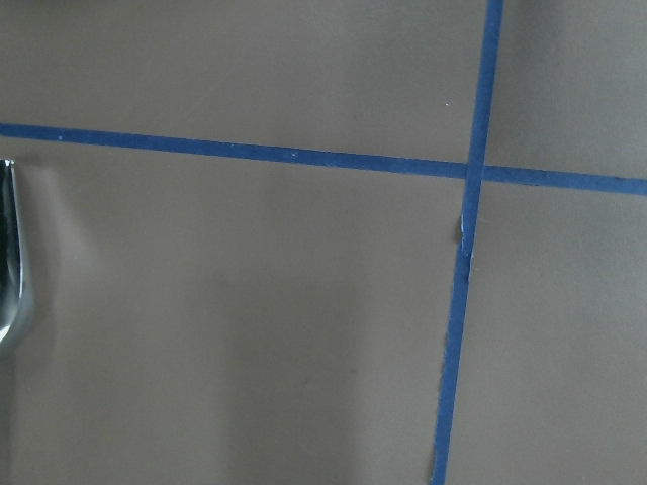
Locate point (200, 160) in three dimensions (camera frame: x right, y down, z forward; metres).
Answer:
(-0.085, -0.056, 0.321)

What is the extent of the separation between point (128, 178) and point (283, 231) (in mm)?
116

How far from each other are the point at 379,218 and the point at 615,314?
15.9 centimetres

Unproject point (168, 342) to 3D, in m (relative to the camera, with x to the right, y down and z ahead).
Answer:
(-0.109, 0.070, 0.325)

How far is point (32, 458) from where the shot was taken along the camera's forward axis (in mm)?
337

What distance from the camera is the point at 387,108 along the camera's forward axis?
0.306 m

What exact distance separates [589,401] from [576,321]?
0.051 metres

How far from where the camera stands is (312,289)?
0.313 m

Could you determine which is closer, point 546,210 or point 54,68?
point 546,210

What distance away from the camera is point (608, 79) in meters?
0.291

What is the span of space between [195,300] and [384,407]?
0.146m

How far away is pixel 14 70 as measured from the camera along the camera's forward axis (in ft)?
1.101

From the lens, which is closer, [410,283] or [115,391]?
[410,283]

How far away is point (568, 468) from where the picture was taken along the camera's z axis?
0.971 feet

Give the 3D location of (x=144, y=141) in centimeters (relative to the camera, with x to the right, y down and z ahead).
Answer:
(-12.6, -6.9, 32.5)

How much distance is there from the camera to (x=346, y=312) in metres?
0.311

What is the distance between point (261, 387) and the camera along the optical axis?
31.8 cm

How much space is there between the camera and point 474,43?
0.981 ft

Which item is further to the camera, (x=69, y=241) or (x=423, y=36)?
(x=69, y=241)

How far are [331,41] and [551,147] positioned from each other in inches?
6.19

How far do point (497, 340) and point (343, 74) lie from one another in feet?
0.657
